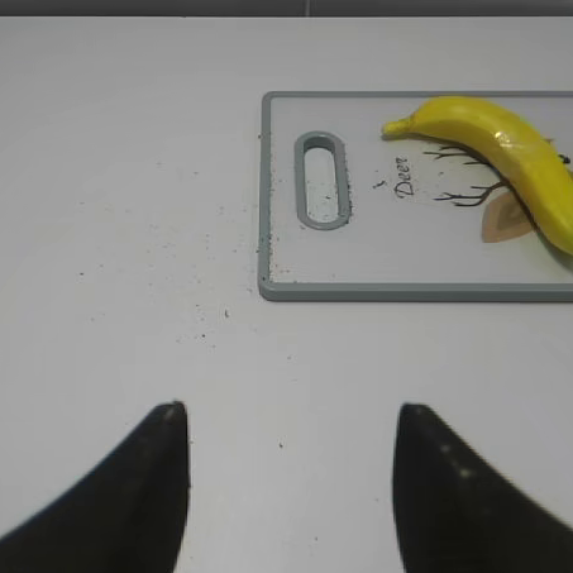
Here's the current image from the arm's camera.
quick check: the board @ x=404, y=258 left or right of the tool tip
It's right for the board @ x=404, y=258.
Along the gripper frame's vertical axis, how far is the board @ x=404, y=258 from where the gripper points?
It's 60mm down in the gripper's frame.
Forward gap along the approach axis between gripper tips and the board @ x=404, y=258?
Something like 308mm.
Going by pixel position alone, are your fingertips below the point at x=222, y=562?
No.
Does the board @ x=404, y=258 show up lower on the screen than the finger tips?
No.
